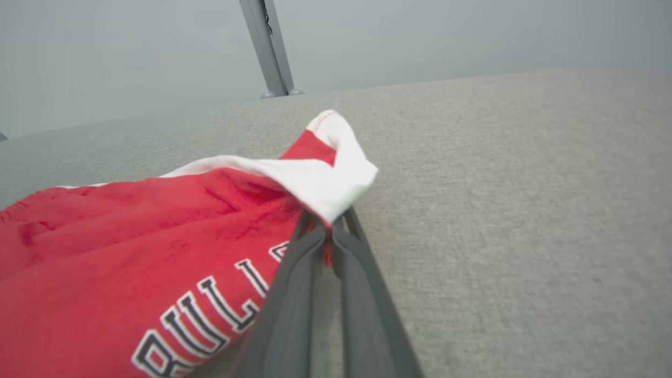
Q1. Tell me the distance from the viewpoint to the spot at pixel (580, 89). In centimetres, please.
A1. approx. 23.6 centimetres

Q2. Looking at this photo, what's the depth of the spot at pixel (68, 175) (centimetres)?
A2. approx. 23.6 centimetres

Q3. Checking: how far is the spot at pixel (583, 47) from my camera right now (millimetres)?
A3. approx. 479 millimetres

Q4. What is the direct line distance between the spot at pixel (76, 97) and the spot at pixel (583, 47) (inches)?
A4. approx. 46.5 inches

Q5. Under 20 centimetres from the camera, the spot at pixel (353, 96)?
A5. no

